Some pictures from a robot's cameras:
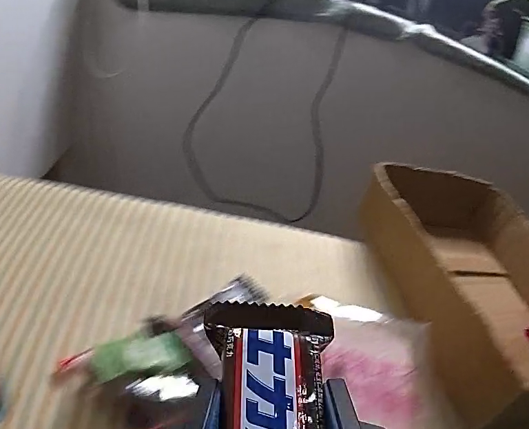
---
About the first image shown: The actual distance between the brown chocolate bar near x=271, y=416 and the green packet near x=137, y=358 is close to 12 cm.
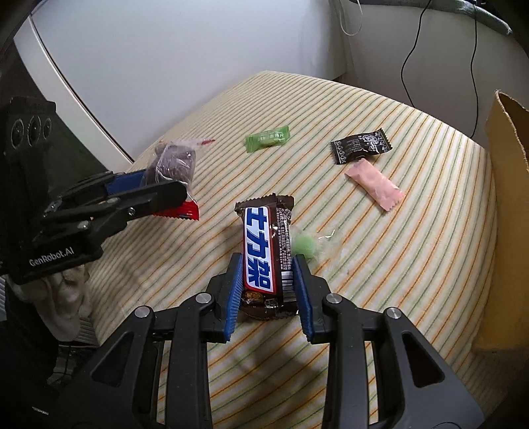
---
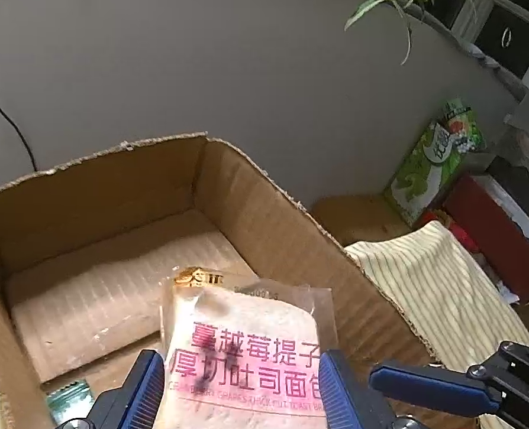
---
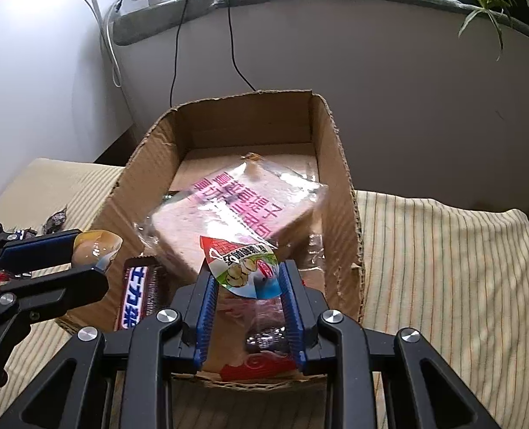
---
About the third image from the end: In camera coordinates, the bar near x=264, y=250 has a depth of 12 cm.
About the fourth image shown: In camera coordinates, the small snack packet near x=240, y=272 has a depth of 11 cm.
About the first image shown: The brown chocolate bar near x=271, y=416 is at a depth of 10 cm.
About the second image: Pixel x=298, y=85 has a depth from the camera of 26 cm.
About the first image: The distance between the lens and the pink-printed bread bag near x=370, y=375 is 21 cm.
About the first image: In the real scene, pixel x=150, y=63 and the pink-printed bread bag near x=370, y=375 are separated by 54 cm, point to point.
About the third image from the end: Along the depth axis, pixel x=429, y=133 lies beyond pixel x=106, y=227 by 7 cm.
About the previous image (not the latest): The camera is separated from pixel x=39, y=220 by 18 cm.
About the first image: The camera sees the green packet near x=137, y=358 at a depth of 19 cm.
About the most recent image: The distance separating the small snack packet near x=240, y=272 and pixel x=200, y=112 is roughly 23 cm.
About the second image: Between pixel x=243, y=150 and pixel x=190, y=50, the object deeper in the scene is pixel x=190, y=50.
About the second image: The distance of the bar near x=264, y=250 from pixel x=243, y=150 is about 12 cm.
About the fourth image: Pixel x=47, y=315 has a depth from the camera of 7 cm.
